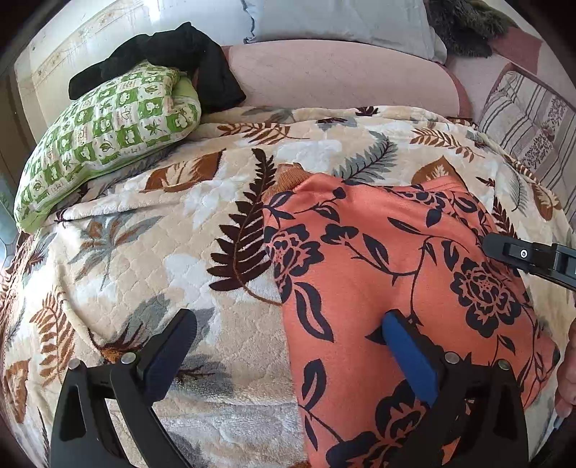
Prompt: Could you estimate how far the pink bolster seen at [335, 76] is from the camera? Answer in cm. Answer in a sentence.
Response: The camera is 36.8 centimeters from the pink bolster seen at [335, 76].

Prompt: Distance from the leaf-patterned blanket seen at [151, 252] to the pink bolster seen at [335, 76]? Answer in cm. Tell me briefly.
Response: About 48.5 centimeters, straight-line.

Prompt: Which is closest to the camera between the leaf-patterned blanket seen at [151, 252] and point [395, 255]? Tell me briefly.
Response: Closer: point [395, 255]

